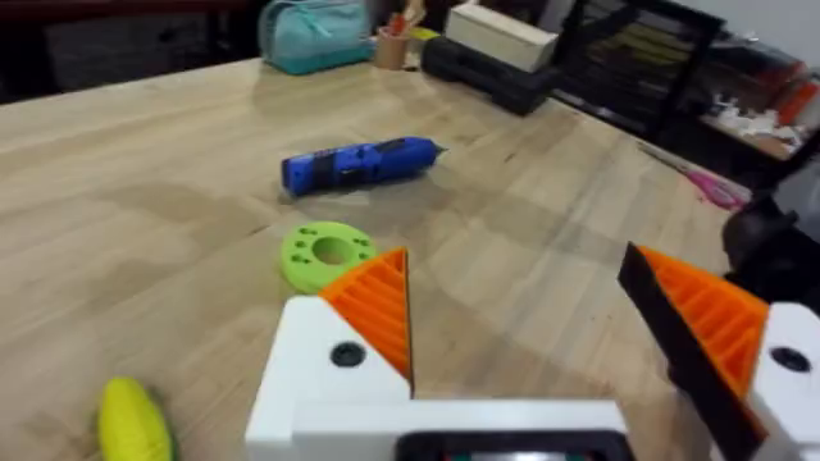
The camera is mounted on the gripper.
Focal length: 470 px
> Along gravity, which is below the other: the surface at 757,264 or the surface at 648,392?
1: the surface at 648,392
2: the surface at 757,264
1
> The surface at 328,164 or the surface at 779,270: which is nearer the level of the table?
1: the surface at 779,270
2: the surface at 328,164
2
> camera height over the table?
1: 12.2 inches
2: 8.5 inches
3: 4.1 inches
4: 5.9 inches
1
